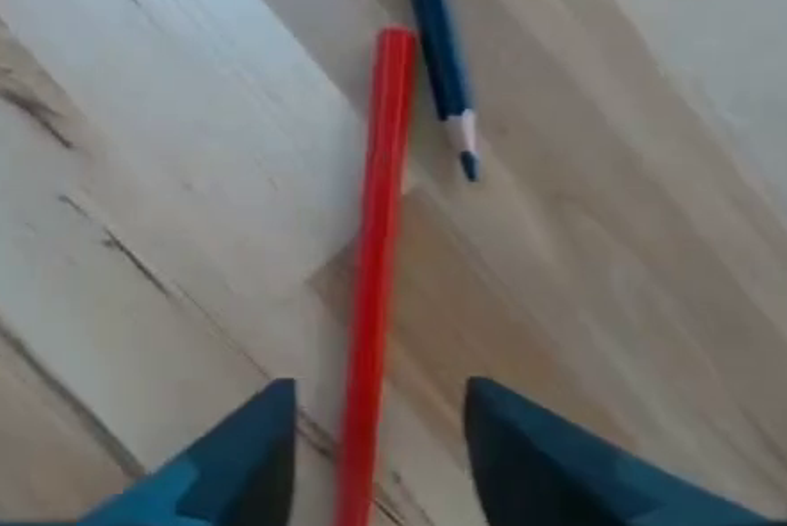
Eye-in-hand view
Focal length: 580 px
Query: With y measured upward from the image's bottom edge, which of the blue pencil at pixel 442,61 or the red pencil at pixel 367,320 comes first when sorting by y ascending?
Result: the red pencil
Query: Printing this photo line by line beginning at the top, would the red pencil at pixel 367,320 start printing earlier than the blue pencil at pixel 442,61?
Result: no
